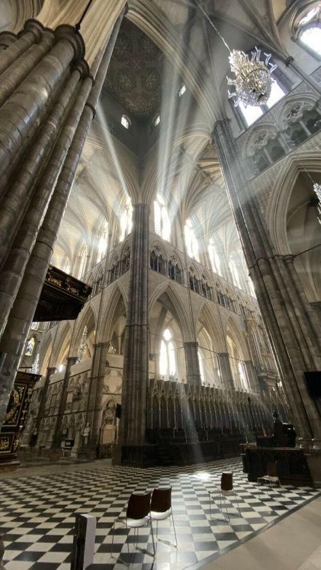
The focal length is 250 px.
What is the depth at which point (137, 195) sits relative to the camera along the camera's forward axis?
17844 millimetres

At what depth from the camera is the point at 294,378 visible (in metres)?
7.00

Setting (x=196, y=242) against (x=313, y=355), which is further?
(x=196, y=242)

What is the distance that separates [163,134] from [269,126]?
919 centimetres

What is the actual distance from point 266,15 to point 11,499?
22124 mm

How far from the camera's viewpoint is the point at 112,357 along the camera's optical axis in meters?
15.9

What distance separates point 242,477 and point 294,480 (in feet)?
5.06

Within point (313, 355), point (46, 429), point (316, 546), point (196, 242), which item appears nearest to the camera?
point (316, 546)

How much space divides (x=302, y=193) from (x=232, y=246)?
673 inches

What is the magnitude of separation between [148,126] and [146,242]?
1144cm

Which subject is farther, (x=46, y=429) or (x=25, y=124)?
(x=46, y=429)

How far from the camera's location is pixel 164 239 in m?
18.5

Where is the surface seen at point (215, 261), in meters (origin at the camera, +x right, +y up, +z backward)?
(5.44, 2.33, -24.84)

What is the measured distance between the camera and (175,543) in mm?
3047

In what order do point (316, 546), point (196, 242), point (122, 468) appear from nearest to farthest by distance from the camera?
point (316, 546)
point (122, 468)
point (196, 242)

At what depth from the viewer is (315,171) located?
9.16 metres

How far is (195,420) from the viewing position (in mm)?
11430

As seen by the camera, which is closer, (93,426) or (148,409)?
(148,409)

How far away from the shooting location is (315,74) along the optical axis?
1002 cm

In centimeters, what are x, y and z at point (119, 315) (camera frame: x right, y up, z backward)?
(-288, -212, -1752)

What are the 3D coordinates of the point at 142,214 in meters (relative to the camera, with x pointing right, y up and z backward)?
(-1.19, 4.66, -16.53)

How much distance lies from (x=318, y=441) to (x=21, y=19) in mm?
13312

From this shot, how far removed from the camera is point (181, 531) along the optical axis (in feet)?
11.3
